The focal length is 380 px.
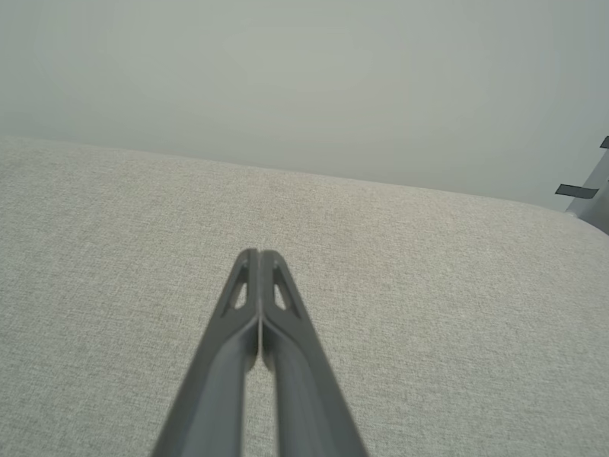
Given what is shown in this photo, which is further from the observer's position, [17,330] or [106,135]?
[106,135]

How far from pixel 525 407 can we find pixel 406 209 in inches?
8.55

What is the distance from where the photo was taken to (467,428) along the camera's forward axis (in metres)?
0.234

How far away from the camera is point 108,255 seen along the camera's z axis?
0.281 meters

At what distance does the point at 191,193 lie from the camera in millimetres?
373

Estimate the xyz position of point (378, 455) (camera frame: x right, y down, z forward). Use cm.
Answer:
(4.0, 12.4, 21.0)

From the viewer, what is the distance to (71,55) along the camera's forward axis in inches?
23.08

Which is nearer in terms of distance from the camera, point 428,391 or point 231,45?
point 428,391

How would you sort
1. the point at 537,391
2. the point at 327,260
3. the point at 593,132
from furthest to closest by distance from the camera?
1. the point at 593,132
2. the point at 327,260
3. the point at 537,391

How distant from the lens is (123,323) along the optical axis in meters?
0.238

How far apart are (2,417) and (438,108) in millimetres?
645

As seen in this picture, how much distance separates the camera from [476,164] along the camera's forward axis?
2.210 ft

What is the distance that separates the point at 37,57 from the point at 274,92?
0.429 m

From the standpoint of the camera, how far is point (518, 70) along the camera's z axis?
579 millimetres

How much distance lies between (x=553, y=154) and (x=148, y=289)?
0.666 meters

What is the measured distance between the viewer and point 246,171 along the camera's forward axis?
1.455ft

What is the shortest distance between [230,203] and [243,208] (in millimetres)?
16

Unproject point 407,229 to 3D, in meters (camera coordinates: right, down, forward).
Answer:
(0.099, 0.001, 0.386)

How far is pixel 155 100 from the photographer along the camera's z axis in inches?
24.74

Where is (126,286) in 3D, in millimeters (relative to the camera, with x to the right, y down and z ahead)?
(-131, 44, 261)

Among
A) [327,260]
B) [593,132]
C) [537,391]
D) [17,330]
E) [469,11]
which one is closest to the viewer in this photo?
[17,330]

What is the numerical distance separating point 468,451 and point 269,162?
1.805 ft
